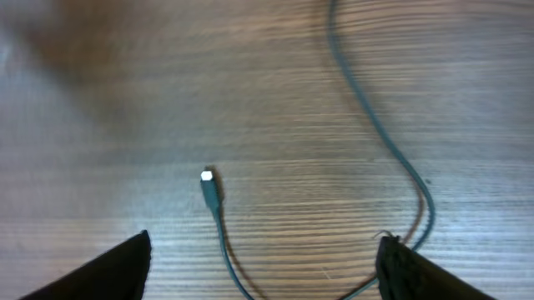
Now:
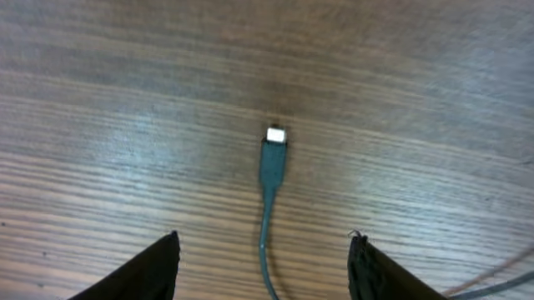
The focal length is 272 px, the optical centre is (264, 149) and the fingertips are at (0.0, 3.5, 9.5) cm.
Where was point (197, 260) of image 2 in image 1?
[187, 276]
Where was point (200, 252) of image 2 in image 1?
[188, 269]
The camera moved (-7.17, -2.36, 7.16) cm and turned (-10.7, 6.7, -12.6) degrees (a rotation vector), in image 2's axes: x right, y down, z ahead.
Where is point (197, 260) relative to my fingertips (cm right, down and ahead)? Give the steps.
Match in image 1: (187, 276)
Lens distortion: small
Corrected for the turn = (187, 276) rotated by (10.7, -6.7, 12.6) degrees = (137, 201)
Disparity in x = 137 - 197 = -60 px
Pixels from centre = 137 - 264 = -127 px
Depth = (focal length × move right - pixels from centre × move ahead) / disparity = (272 × (-7.17) - (-127) × 7.16) / (-60) = (-1950.24 - (-909.32)) / (-60) = -1040.92 / (-60) = 17.3 cm
Right of the camera = (x - centre x) × depth / focal length = (197 - 264) × 17.3 / 272 = -4.3 cm
Down from the camera = (y - centre y) × depth / focal length = (260 - 149) × 17.3 / 272 = 7.1 cm
From the fingertips = (right, down, depth) - fingertips = (-4.3, 7.1, 17.3) - (0.0, 3.5, 9.5) = (-4.3, 3.6, 7.8) cm
Between the fingers? no
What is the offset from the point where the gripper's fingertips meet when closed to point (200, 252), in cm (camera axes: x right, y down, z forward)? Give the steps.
Match in image 1: (188, 269)
Lens distortion: small
Corrected for the turn = (188, 269) rotated by (10.7, -6.7, 12.6) degrees = (139, 194)
Disparity in x = 139 - 200 = -61 px
Pixels from centre = 139 - 264 = -125 px
Depth = (focal length × move right - pixels from centre × move ahead) / disparity = (272 × (-7.17) - (-125) × 7.16) / (-61) = (-1950.24 - (-895)) / (-61) = -1055.24 / (-61) = 17.3 cm
Right of the camera = (x - centre x) × depth / focal length = (200 - 264) × 17.3 / 272 = -4.1 cm
Down from the camera = (y - centre y) × depth / focal length = (252 - 149) × 17.3 / 272 = 6.6 cm
From the fingertips = (right, down, depth) - fingertips = (-4.1, 6.6, 17.3) - (0.0, 3.5, 9.5) = (-4.1, 3.1, 7.8) cm
Between the fingers? no
